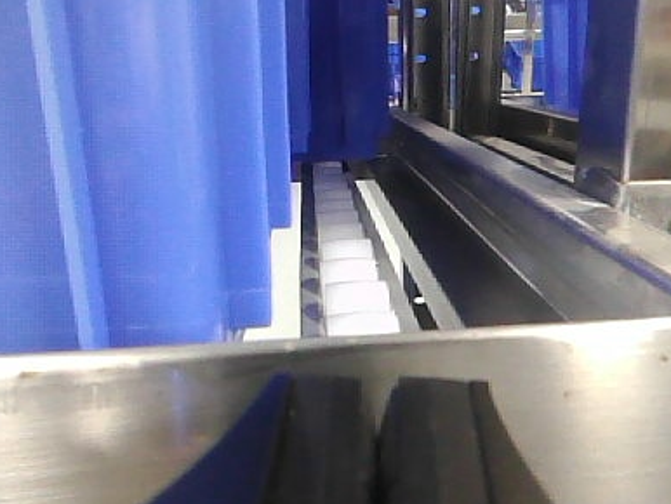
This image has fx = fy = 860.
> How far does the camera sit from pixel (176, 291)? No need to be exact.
Depth: 18 centimetres.
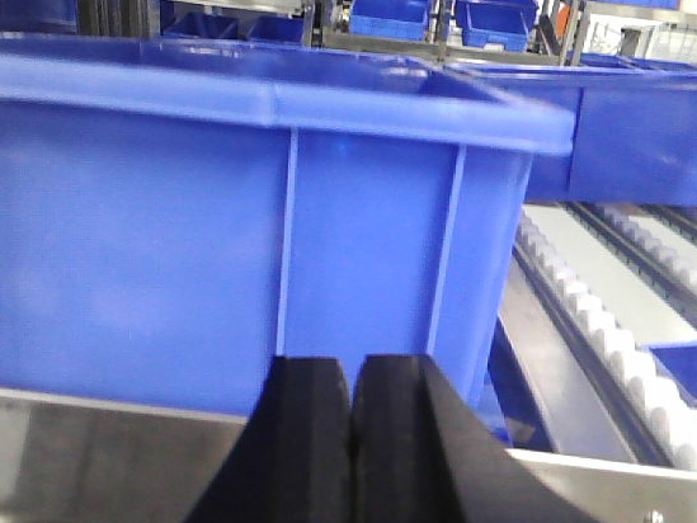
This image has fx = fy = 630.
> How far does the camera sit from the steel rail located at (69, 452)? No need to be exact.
Depth: 30 centimetres.
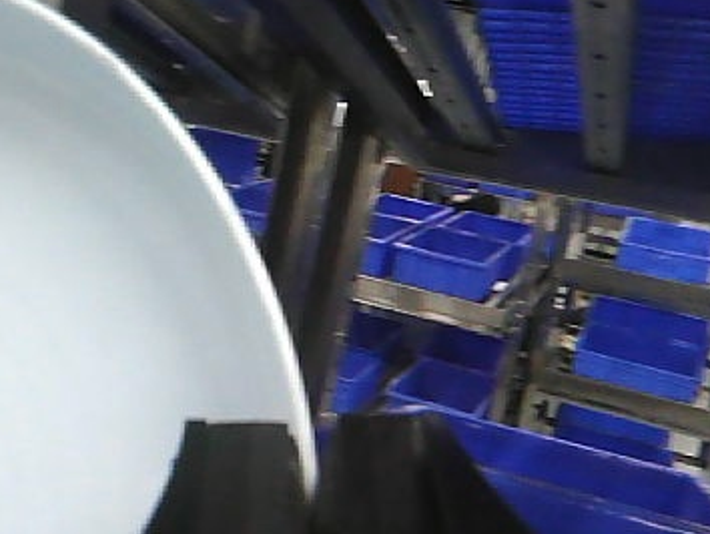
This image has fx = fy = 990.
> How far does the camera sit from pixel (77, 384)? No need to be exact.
Depth: 16 centimetres.
